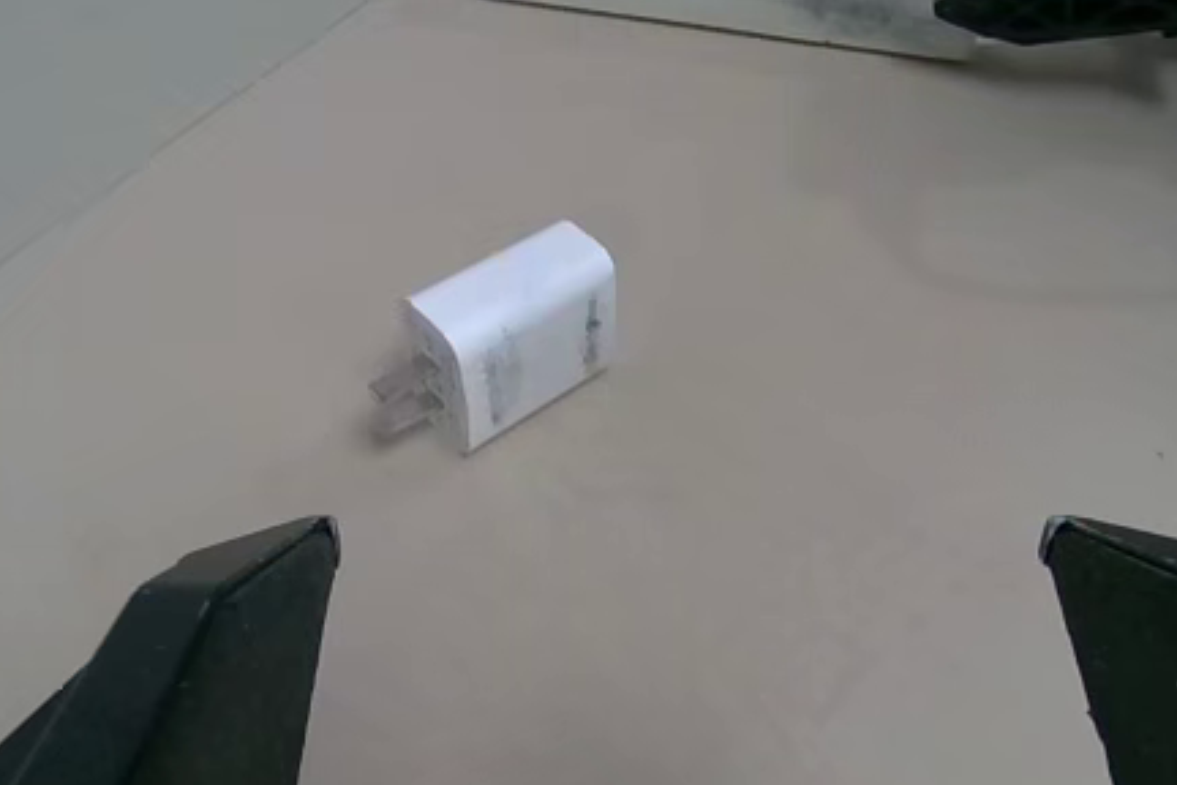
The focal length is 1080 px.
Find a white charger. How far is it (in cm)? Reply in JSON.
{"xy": [510, 333], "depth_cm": 23.1}
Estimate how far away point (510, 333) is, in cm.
23.1
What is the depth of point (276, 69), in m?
0.348
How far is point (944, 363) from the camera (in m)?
0.263
